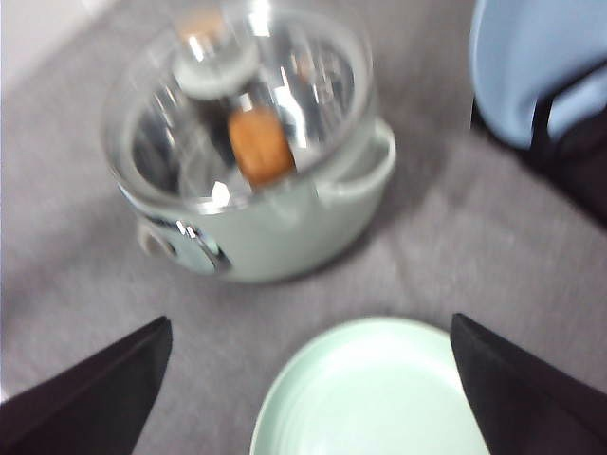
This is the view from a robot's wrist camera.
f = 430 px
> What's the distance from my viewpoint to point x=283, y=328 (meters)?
It's roughly 0.394m from the lens.
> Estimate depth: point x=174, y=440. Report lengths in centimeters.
The camera is 36.3cm from point x=174, y=440.
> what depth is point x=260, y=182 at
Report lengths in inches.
I'd say 15.3in.
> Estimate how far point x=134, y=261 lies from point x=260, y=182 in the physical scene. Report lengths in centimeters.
About 19.0cm apart.
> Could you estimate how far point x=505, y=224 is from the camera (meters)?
The camera is 0.401m from point x=505, y=224.
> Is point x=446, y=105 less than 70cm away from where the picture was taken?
yes
